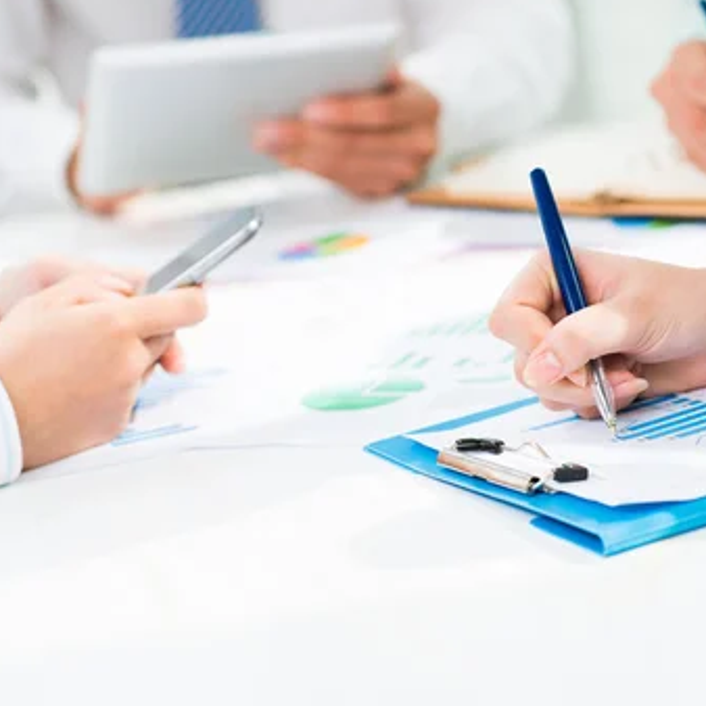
Prompt: Where along the depth axis is the white tablet at (212,101), counting from the camera, in cm?
Response: Approximately 165.8 cm.

Prompt: Estimate the distance between the camera and the blue pen at (571,285). Answer in cm.
Response: Approximately 106.4 cm.

Prompt: Depth of the notebook on table at (673,178) from the viewer, in cm?
Response: Approximately 156.4 cm.

